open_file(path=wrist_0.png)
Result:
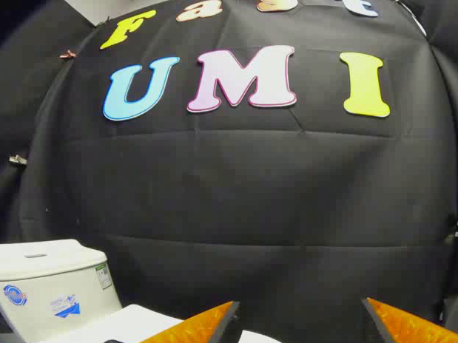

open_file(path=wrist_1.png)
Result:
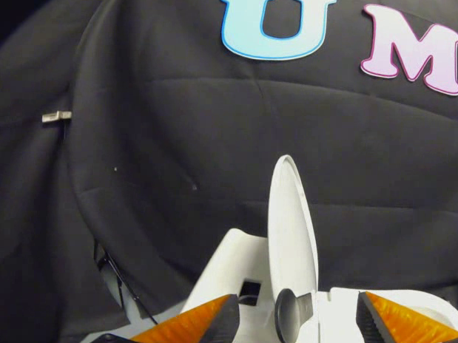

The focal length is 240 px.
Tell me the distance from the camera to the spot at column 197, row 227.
around 0.809 m

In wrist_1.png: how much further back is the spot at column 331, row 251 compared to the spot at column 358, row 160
around 0.105 m

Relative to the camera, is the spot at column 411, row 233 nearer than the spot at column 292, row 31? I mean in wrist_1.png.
nope

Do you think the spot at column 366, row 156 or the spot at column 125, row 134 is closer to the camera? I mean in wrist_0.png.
the spot at column 366, row 156

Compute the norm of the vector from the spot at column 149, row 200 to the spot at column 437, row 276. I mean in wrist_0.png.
around 1.021 m

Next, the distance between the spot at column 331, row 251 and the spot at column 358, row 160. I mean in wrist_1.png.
around 0.381 m

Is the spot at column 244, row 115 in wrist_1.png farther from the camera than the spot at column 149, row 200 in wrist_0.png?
nope

